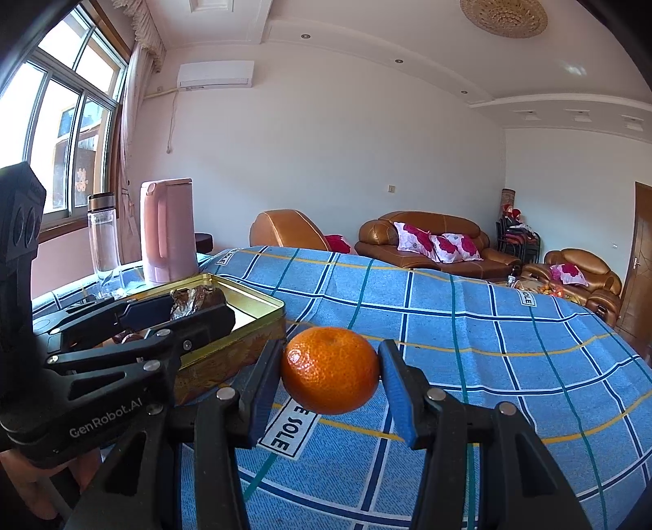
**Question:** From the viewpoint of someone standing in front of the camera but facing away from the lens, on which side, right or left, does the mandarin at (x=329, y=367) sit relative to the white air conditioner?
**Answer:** Right.

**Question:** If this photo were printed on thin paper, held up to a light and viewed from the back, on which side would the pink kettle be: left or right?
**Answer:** Right.

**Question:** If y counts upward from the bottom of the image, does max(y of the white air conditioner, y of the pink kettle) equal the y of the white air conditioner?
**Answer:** Yes.

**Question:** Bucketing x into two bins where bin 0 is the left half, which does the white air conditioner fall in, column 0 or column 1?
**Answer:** Column 0.

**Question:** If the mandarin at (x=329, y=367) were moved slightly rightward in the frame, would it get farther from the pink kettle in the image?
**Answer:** Yes.

